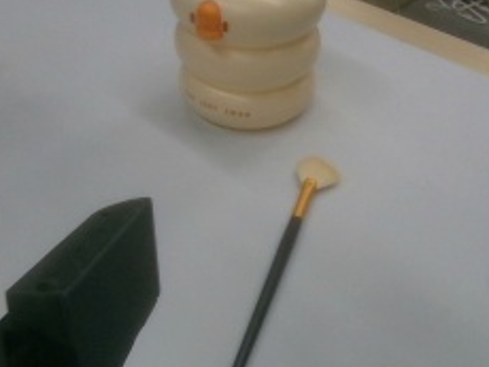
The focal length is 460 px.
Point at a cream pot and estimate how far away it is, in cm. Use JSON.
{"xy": [249, 35], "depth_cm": 28.2}
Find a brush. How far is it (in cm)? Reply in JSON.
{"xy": [279, 274], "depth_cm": 25.1}
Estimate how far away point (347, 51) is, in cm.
43.5
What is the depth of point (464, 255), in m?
0.273
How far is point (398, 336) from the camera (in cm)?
23.4
